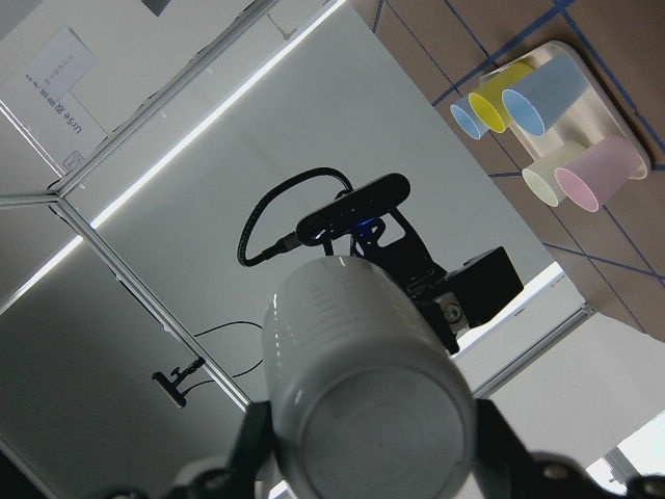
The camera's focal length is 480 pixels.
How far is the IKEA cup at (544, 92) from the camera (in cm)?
59.1
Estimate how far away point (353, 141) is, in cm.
242.8
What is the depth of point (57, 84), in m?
2.356
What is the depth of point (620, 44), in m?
0.509
